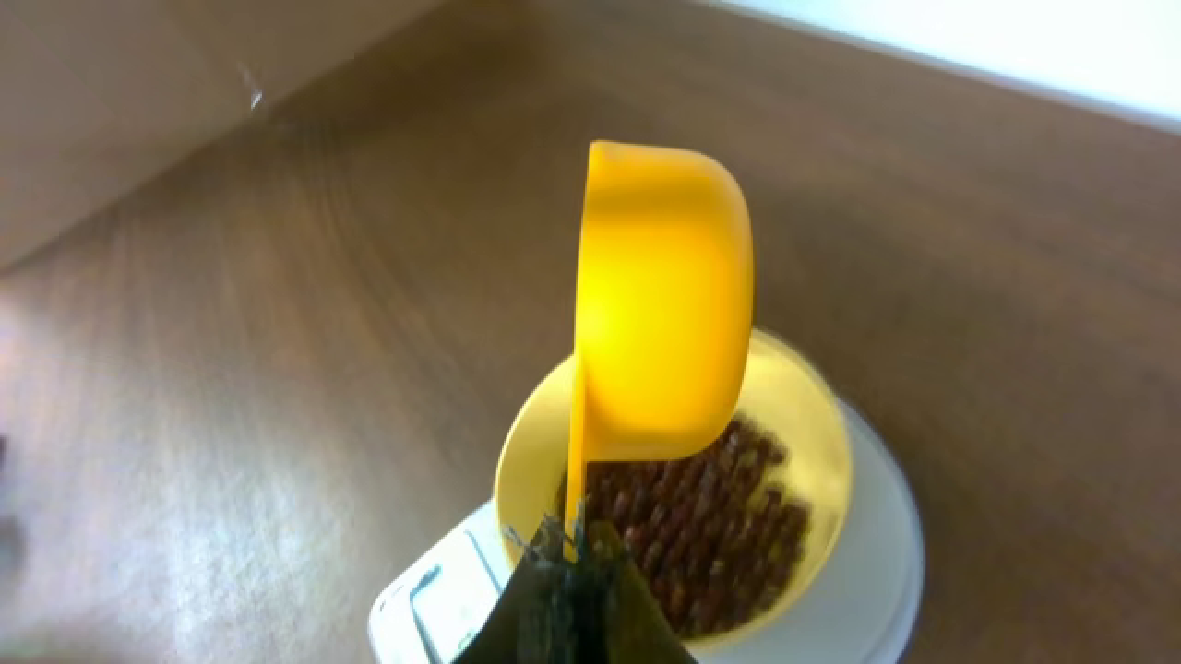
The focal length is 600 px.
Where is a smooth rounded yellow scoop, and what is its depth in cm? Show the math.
Pixel: (667, 260)
Endpoints: (576, 332), (747, 341)
Size in pixels = √((747 - 576)² + (341 - 332)²) = 171 px
Real size ≈ 2.8 cm
Depth = focal length · real size / size in pixels = 600 · 2.8 / 171 = 9.8 cm
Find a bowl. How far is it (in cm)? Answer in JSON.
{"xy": [785, 397], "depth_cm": 21.7}
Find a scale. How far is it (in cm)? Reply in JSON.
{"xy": [846, 626], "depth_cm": 19.5}
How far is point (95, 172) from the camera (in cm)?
72.2
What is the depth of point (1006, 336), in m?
0.278
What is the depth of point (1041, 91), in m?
0.366
